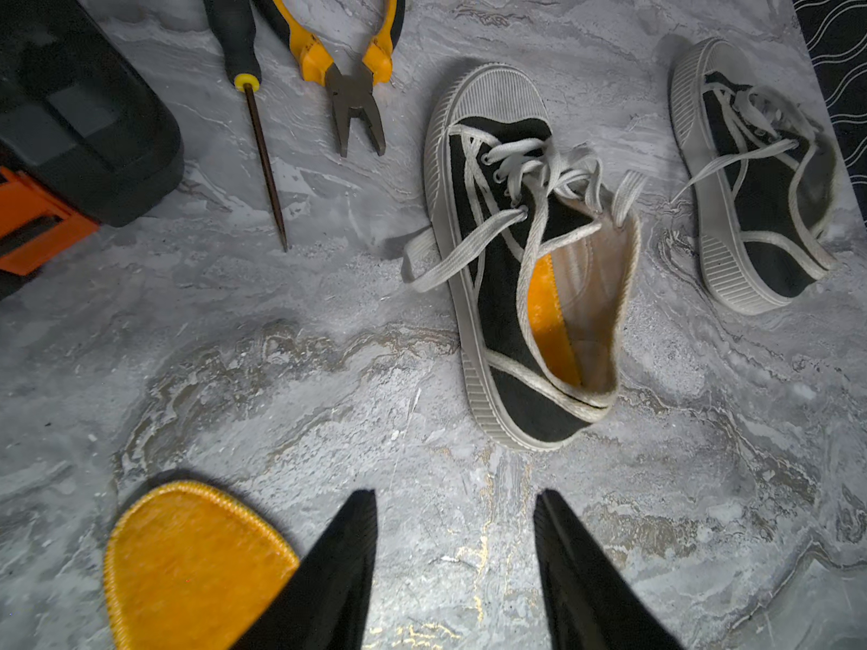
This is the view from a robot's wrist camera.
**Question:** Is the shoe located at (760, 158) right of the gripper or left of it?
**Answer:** Relative to the end effector, the shoe located at (760, 158) falls on the right.

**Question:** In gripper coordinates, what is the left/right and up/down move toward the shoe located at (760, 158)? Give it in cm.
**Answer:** Aligning the claw with the shoe located at (760, 158) in gripper coordinates takes 25.3 centimetres to the right and 5.5 centimetres up.

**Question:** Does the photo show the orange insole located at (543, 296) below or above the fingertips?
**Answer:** The orange insole located at (543, 296) appears above the fingertips in the photo.

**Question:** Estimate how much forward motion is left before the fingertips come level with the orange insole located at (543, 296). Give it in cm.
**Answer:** The orange insole located at (543, 296) lies ahead of the gripper tips, along the gripper axis, by 15.1 centimetres.

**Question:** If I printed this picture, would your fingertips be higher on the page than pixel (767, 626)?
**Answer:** Yes.

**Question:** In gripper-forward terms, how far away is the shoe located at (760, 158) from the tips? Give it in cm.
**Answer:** For the fingertips to be even with the shoe located at (760, 158), the arm must advance 25.9 centimetres.

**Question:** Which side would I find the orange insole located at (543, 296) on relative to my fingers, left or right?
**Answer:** To center on the orange insole located at (543, 296), the arm must translate right.

